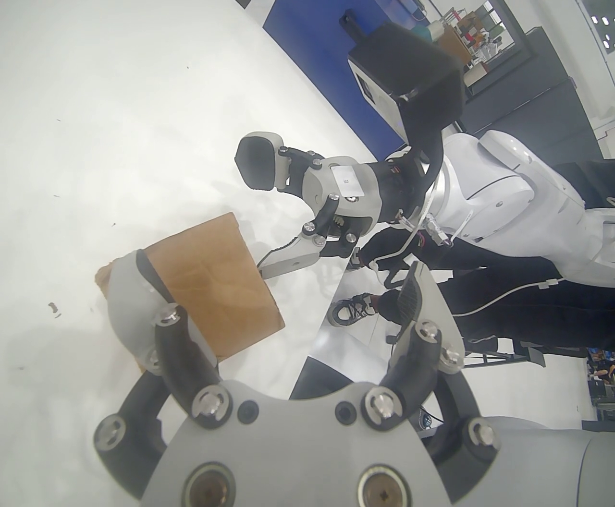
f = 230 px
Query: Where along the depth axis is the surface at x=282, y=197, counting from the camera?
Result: 30.8 cm from the camera.
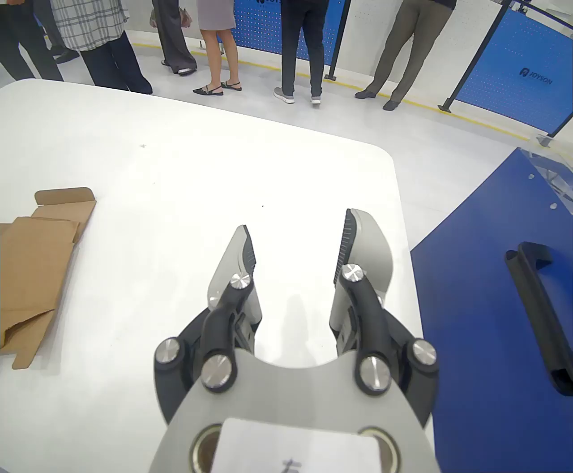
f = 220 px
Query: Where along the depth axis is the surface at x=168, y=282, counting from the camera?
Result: 23.6 cm from the camera.
